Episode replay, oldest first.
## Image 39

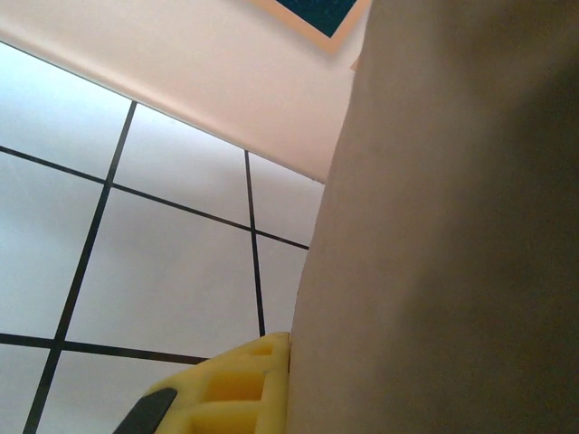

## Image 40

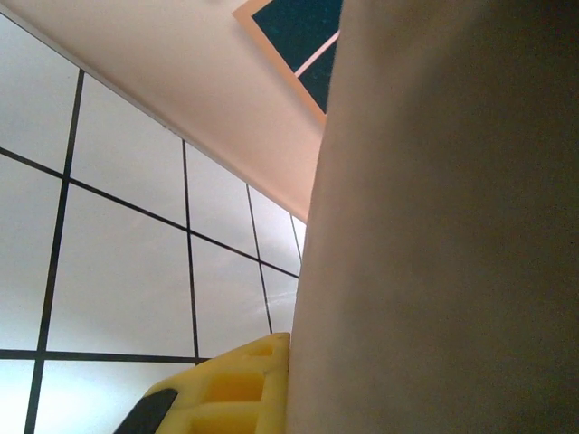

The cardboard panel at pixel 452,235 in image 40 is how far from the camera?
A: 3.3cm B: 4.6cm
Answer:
B
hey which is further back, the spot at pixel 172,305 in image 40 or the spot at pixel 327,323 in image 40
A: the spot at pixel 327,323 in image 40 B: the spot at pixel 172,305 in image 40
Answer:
B
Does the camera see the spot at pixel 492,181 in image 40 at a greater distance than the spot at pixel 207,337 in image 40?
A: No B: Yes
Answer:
A
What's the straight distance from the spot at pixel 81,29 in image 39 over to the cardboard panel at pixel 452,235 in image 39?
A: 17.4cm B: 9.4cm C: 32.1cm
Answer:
C
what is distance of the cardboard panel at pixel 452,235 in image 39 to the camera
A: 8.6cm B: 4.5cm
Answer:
B
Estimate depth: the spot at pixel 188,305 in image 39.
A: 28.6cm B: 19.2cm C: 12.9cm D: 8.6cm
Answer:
B
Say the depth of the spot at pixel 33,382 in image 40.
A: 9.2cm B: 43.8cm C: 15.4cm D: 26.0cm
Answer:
C
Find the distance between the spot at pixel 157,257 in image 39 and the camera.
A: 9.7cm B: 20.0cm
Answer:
B
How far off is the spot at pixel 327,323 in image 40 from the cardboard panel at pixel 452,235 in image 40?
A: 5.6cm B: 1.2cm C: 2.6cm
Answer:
C
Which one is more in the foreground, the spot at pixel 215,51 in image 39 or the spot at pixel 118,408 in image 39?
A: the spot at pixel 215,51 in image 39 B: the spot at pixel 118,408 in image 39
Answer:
B
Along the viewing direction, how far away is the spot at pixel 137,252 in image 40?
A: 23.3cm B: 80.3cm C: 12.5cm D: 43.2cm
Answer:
A
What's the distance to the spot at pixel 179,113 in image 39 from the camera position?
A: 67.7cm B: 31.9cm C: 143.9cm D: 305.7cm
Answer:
B
